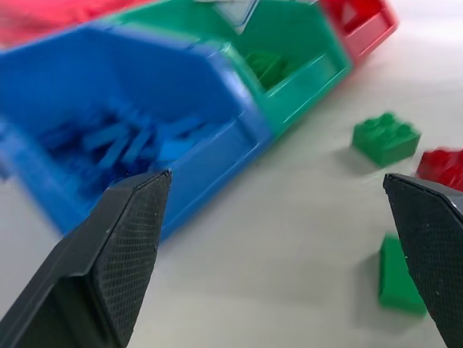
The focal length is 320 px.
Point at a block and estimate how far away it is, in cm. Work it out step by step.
Location: (387, 141)
Edges: (363, 121), (409, 156)
Apparent size = √((409 - 363)² + (156 - 121)²) = 58 px
Real size ≈ 4.1 cm
Distance = focal length · real size / apparent size = 320 · 4.1 / 58 = 22.6 cm
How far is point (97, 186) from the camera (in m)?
0.202
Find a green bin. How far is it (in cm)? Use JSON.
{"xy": [287, 56], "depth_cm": 29.6}
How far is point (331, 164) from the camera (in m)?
0.232
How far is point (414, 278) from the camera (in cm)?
8.4
